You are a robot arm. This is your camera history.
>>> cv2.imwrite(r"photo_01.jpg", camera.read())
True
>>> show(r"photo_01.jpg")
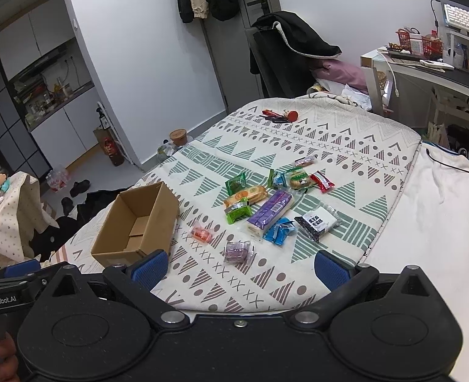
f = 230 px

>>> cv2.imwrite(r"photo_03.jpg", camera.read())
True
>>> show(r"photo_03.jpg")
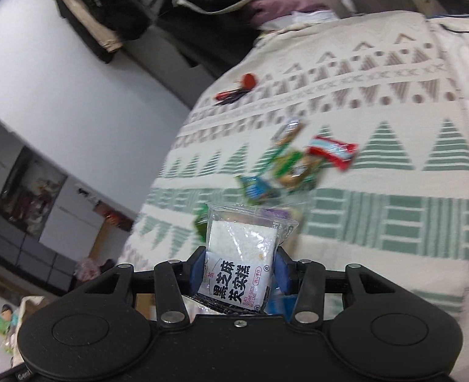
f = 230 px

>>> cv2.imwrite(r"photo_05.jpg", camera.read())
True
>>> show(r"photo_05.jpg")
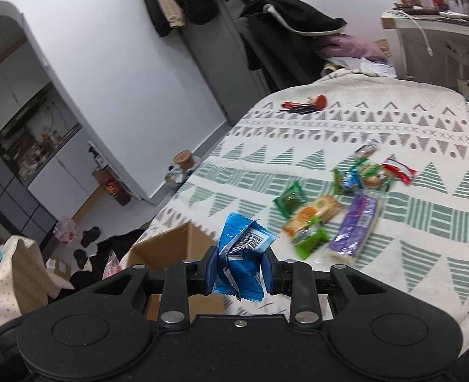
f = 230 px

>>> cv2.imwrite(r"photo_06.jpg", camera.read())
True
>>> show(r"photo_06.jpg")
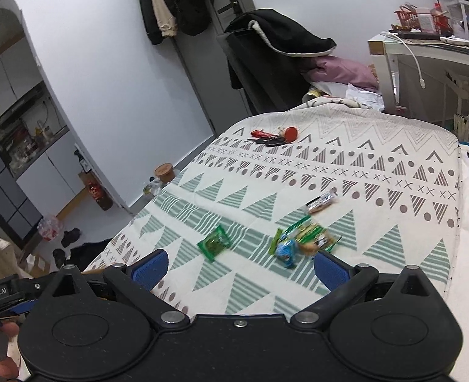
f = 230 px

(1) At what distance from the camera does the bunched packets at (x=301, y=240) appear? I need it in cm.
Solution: 31.8 cm
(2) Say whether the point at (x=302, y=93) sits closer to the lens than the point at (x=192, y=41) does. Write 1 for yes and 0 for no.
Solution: 1
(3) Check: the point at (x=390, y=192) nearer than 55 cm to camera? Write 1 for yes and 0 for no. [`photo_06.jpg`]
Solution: 1
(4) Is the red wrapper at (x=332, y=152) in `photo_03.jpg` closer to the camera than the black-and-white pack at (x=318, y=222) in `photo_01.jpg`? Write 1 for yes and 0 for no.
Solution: 1
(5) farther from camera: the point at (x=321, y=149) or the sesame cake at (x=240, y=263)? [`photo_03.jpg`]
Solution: the point at (x=321, y=149)
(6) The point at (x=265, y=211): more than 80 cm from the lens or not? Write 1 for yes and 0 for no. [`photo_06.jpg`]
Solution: 0
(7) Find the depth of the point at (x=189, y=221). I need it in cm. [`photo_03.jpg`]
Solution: 42.0 cm
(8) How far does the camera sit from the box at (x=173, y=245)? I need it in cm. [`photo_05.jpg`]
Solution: 39.6 cm
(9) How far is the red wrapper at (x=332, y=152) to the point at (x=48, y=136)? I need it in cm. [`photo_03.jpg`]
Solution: 154.6 cm
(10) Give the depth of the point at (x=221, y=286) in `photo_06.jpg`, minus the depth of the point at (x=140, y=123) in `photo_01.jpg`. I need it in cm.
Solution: -120.4 cm
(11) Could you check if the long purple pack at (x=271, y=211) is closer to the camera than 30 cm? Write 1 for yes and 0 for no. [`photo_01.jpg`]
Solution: 0
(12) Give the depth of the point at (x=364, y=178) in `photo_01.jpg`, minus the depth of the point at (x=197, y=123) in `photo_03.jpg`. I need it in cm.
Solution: -15.7 cm
